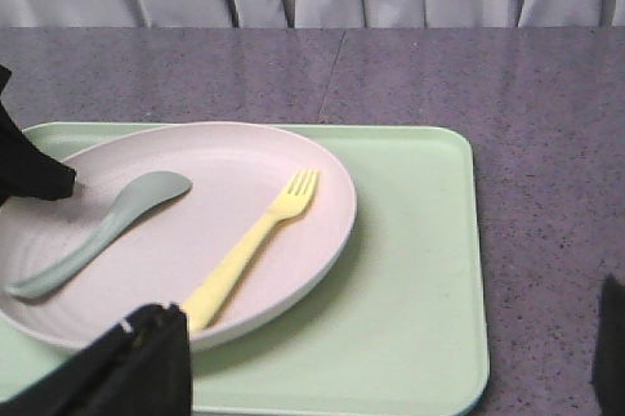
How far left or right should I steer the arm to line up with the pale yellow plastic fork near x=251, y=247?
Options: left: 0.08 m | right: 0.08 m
left: 0.08 m

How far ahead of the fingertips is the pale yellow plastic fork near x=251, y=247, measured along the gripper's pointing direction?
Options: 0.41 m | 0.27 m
0.27 m

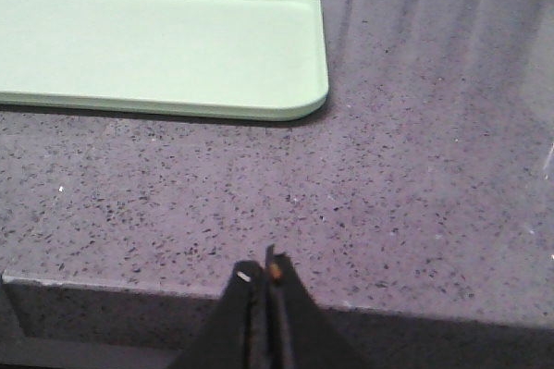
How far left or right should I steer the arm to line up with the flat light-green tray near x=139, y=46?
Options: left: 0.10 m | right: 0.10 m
left: 0.10 m

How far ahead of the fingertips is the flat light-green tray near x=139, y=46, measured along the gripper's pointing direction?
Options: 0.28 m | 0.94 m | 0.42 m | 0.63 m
0.28 m

